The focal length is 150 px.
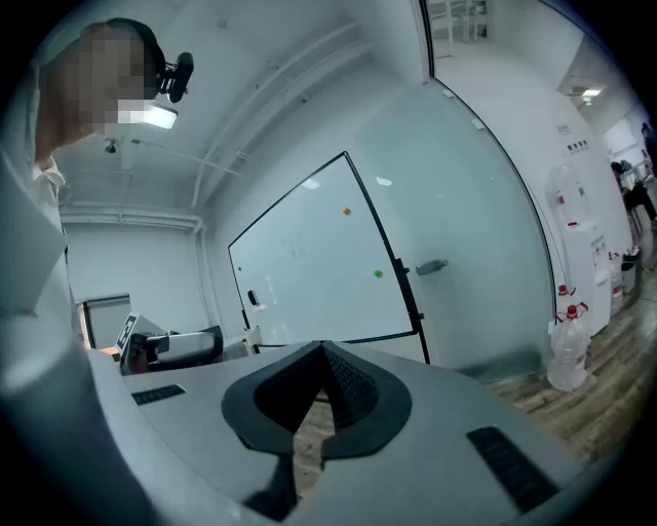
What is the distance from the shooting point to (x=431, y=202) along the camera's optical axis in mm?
954

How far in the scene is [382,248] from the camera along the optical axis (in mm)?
634

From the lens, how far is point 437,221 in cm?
94.5

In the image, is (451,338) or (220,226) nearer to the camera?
(451,338)

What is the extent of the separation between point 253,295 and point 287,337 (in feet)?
1.383

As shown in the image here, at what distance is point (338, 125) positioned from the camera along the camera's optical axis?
4.309 feet

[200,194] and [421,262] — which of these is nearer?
[421,262]

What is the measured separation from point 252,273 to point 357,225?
85.3 centimetres

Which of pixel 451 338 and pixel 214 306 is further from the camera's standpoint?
pixel 214 306

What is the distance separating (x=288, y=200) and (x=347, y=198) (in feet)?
1.225

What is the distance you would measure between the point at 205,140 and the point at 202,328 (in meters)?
2.899

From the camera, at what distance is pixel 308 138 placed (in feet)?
4.903

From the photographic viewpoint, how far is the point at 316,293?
817mm

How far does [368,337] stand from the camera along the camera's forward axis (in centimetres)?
68.7

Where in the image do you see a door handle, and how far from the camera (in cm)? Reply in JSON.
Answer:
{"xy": [432, 268], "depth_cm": 96.5}

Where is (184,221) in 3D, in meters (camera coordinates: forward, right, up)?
(2.034, -2.411, 0.697)

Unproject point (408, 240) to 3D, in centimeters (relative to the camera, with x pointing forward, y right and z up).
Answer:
(107.1, 61.1, 16.1)

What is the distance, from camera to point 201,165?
5.748ft
